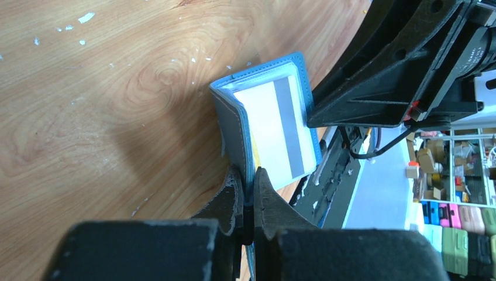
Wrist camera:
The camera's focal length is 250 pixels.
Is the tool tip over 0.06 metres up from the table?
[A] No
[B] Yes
[A]
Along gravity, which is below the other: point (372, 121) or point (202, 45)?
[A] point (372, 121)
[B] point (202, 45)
[B]
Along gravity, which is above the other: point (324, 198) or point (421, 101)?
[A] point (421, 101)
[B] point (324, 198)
[A]
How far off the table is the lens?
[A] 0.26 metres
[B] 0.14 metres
[B]
